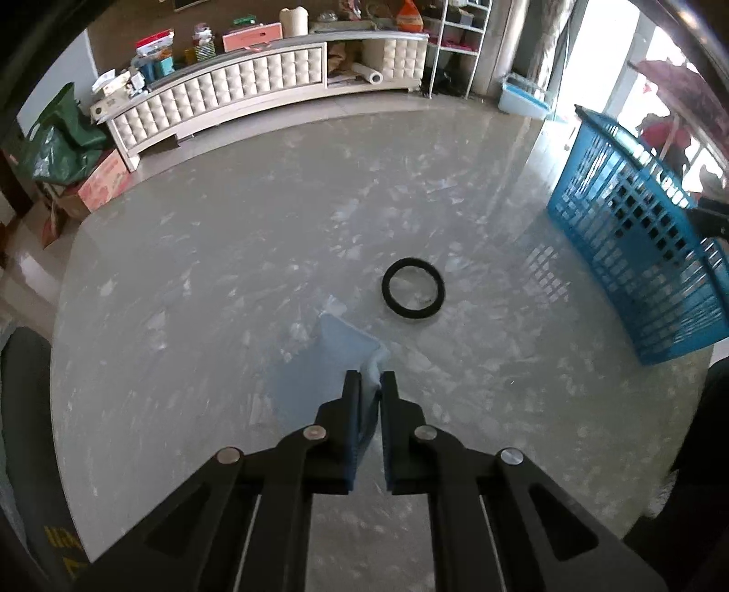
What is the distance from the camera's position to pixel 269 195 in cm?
23.1

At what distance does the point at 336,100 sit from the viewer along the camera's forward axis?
1142mm

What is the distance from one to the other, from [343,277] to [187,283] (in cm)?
12.4

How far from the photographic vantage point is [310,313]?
0.180 metres

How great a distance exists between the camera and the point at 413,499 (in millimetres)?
131

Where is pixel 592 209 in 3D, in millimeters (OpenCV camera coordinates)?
(201, -86, 179)

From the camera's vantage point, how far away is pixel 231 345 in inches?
6.57

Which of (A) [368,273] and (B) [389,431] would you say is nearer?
(B) [389,431]

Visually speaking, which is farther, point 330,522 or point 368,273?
point 368,273

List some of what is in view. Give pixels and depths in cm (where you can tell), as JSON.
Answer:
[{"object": "basket", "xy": [638, 255]}, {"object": "light blue cloth", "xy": [342, 351], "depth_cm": 16.2}, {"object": "black ring", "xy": [413, 296]}, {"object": "white tufted cabinet", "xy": [255, 87], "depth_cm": 90.8}, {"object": "marble table", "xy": [205, 273], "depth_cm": 19.0}]

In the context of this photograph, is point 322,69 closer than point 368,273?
No

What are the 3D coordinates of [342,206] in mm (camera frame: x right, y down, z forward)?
(-21, -83, 226)

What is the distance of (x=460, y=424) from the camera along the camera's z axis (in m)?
0.152

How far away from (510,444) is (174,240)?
0.309 meters

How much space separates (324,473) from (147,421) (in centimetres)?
16.5

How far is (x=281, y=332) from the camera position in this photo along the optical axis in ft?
0.568

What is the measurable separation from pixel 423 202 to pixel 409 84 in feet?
4.967

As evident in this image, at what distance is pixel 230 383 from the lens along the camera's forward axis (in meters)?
0.156
